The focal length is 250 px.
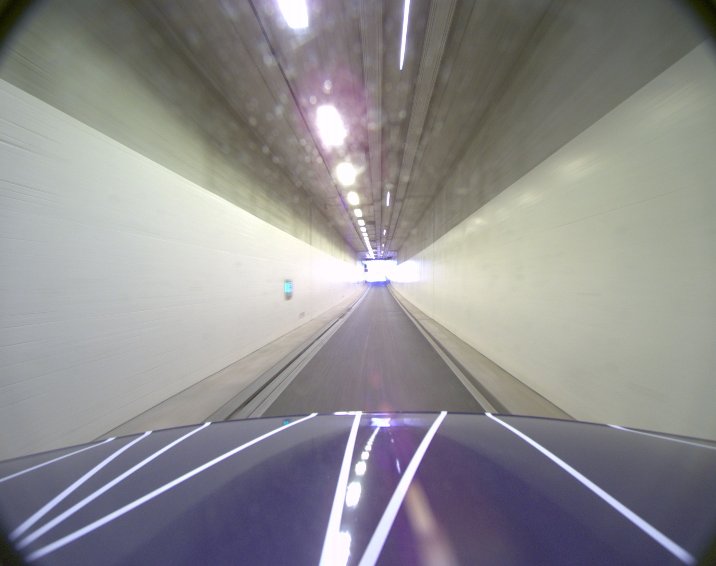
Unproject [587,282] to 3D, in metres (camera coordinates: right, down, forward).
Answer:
(2.25, -0.03, 2.48)

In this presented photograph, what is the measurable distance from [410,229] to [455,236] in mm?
9725

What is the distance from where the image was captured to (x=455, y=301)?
6.83 metres

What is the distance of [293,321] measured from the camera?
809cm

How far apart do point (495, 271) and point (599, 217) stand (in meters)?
2.18

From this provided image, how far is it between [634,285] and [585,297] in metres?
0.51

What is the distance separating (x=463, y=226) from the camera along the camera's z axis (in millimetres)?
6209

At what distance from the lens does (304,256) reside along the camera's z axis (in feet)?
30.4

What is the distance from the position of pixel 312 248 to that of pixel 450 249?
5486mm

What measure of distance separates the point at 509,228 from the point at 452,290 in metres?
3.27

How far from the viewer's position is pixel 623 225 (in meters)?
2.11

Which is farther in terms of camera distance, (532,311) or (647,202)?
(532,311)

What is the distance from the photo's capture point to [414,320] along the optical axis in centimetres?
1055

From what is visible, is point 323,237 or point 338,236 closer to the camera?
point 323,237

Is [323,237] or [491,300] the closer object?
[491,300]

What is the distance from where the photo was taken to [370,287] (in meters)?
38.6

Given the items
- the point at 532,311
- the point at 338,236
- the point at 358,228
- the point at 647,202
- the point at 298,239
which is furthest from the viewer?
the point at 338,236

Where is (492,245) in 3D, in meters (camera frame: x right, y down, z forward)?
(2.42, -0.72, 4.57)

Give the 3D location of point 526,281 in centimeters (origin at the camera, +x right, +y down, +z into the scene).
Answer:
(234, -6, 351)

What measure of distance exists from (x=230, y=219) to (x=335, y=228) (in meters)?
11.1

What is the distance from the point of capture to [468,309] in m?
5.82

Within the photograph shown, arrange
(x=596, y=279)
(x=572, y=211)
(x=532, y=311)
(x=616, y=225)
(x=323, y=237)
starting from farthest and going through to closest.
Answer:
(x=323, y=237), (x=532, y=311), (x=572, y=211), (x=596, y=279), (x=616, y=225)

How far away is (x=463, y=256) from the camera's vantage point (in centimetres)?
614
